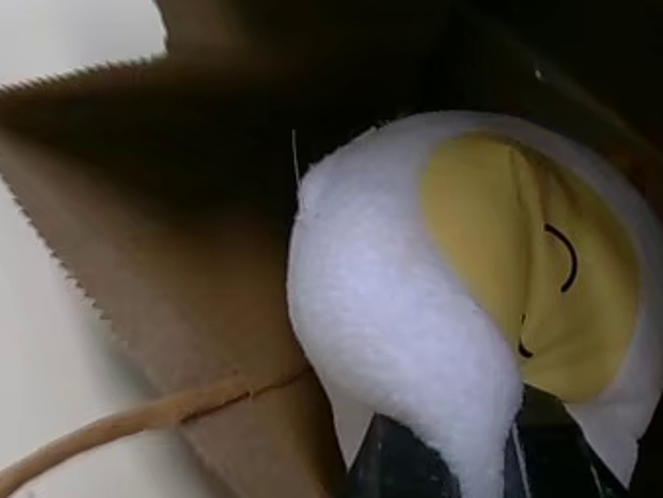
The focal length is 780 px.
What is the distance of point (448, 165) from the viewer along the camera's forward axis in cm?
10.0

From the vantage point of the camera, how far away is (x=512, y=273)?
0.306ft

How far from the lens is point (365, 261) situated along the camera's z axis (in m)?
0.083

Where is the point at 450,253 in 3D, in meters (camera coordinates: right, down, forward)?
(0.013, 0.001, 0.086)

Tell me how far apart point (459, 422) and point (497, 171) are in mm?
42

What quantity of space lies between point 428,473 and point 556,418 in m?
0.014

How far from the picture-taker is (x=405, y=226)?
3.44 inches

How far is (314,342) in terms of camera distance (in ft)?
0.277

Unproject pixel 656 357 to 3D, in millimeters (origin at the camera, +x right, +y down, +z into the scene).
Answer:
(50, 17, 115)

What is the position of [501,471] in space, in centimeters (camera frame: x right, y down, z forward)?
(1.6, 2.1, 7.0)

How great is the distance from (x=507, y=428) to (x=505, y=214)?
0.034 meters

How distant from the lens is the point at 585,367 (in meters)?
0.107

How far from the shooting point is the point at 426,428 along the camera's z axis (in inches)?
2.86

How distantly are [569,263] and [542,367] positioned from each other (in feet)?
0.054

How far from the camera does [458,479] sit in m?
0.069

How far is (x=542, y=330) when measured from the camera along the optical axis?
0.105 meters
